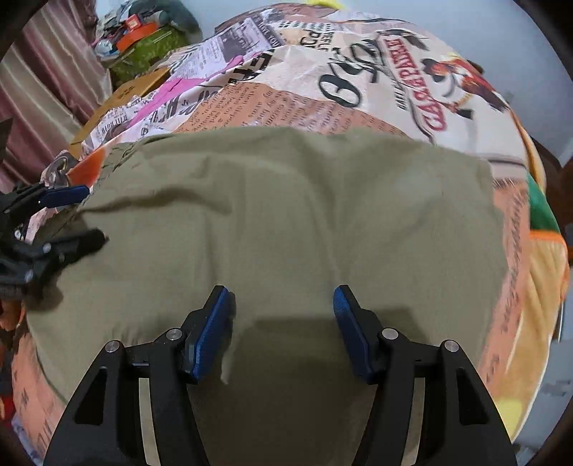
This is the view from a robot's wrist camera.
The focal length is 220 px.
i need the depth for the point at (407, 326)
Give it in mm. Roughly 97 mm
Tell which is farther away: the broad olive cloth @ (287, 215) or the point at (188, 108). The point at (188, 108)
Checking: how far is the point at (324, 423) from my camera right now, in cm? Roughly 8.0 cm
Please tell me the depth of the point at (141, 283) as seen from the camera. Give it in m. Roughly 0.112 m
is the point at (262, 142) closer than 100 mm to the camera No
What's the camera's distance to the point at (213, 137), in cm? Roughly 15.9 cm
